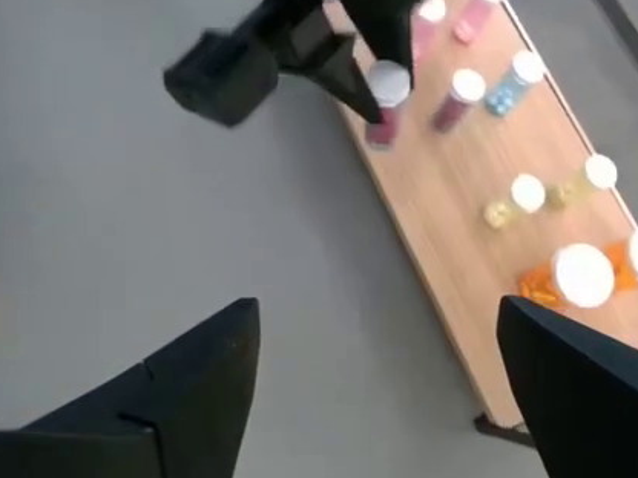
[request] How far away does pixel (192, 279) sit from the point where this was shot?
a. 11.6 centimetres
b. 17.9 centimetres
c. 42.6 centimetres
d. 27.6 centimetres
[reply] c. 42.6 centimetres
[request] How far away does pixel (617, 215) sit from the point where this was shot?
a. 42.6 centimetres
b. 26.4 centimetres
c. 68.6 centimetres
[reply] a. 42.6 centimetres
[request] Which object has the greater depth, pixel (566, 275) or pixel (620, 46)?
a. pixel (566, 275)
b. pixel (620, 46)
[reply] b. pixel (620, 46)
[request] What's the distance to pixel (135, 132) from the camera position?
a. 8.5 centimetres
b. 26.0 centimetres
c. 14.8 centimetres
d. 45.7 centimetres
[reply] d. 45.7 centimetres
